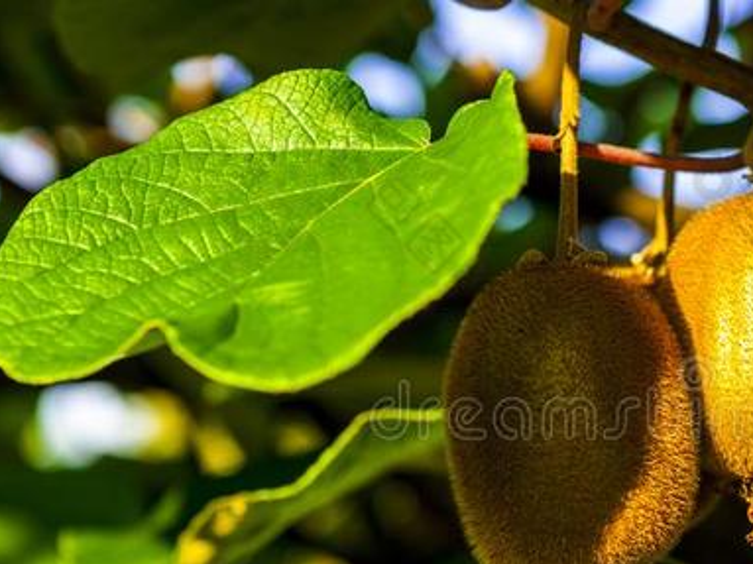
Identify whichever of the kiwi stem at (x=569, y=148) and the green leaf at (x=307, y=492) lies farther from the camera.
The green leaf is the farther one.
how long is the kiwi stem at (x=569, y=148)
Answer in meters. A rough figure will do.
It comes to about 0.05 m.
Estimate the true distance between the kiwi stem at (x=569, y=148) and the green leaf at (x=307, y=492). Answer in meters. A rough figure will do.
Straight line: 0.13 m.
